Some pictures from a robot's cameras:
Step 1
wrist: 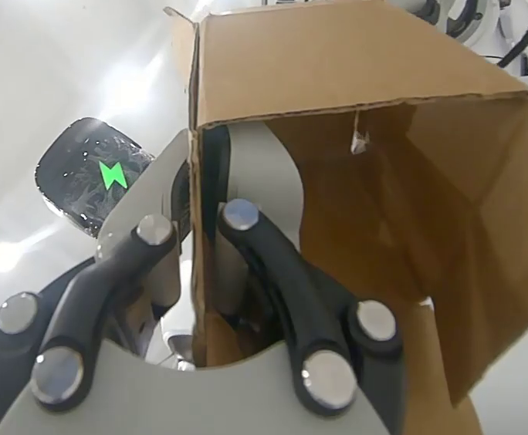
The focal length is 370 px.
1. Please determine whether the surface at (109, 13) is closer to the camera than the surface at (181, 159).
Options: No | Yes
No
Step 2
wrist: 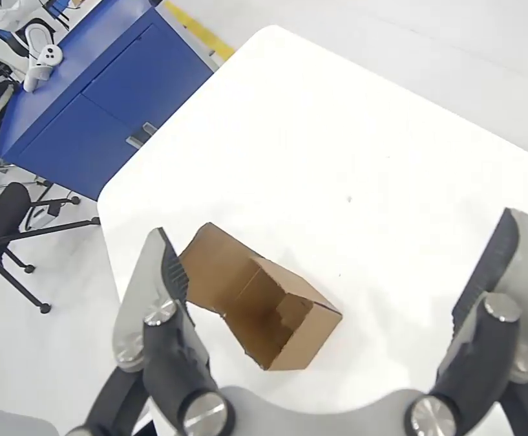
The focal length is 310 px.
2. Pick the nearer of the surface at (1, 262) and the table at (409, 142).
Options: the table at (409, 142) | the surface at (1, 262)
the table at (409, 142)
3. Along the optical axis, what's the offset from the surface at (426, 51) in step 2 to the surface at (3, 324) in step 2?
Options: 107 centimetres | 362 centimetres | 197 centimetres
107 centimetres
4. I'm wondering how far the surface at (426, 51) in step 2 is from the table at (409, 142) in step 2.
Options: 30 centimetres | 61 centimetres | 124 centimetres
124 centimetres
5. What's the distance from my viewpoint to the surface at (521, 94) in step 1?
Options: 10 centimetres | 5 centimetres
10 centimetres
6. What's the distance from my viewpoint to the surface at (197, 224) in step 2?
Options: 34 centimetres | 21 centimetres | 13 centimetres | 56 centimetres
56 centimetres
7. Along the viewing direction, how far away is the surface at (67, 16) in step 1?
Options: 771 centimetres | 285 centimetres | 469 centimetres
285 centimetres
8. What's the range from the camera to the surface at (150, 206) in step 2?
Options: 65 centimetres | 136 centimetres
65 centimetres
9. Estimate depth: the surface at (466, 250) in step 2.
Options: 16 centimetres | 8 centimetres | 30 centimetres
30 centimetres
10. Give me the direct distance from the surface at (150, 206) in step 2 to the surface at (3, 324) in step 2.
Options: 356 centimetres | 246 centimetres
246 centimetres
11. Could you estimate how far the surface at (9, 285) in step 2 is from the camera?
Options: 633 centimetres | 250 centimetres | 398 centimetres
250 centimetres
